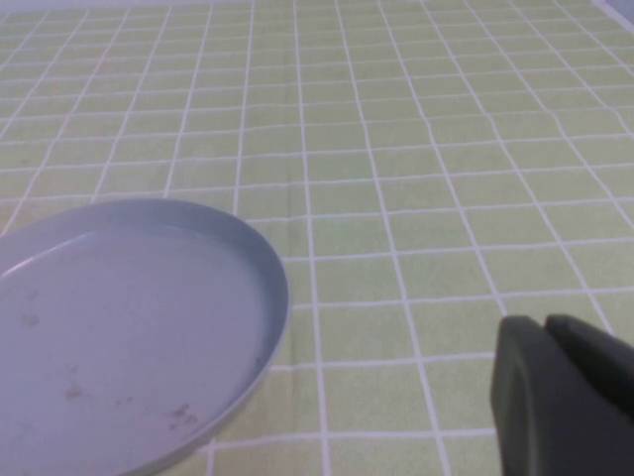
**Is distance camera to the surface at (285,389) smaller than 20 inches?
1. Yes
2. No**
1. Yes

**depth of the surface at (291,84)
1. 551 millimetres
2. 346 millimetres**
1. 551 millimetres

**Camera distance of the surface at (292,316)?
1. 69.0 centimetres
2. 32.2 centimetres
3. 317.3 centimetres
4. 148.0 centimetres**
2. 32.2 centimetres

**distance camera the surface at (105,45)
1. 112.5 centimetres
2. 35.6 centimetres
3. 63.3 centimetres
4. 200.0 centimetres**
3. 63.3 centimetres

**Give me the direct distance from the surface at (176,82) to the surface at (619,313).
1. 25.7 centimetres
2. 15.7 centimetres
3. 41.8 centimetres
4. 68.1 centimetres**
3. 41.8 centimetres

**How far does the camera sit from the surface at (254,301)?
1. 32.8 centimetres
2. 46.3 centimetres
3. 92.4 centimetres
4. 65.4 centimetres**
1. 32.8 centimetres

